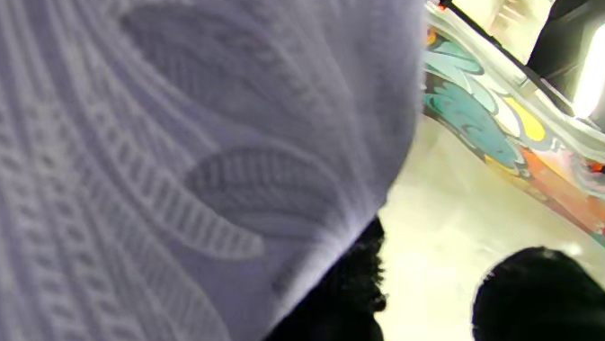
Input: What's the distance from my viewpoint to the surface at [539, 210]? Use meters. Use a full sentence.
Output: The surface at [539, 210] lies at roughly 1.117 meters from the camera.
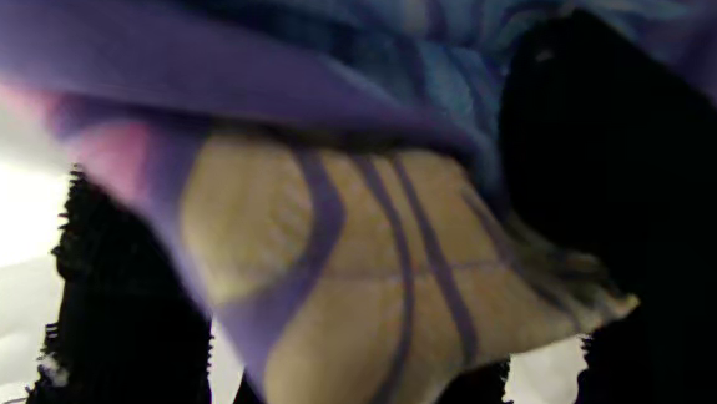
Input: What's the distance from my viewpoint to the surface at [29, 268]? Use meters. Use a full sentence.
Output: The surface at [29, 268] lies at roughly 0.704 meters from the camera.
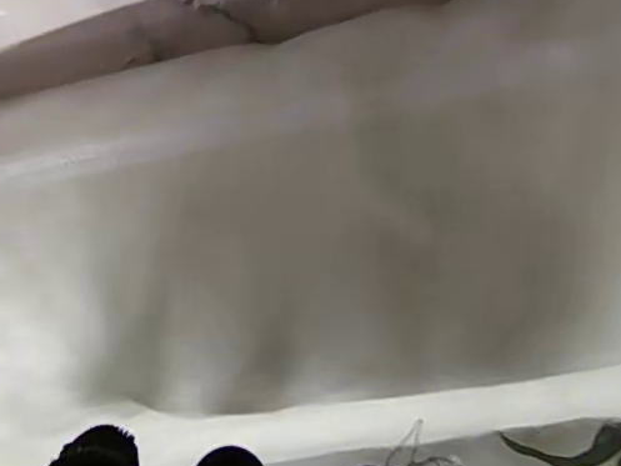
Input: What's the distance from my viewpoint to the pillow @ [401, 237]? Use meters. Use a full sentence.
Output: The pillow @ [401, 237] lies at roughly 0.143 meters from the camera.
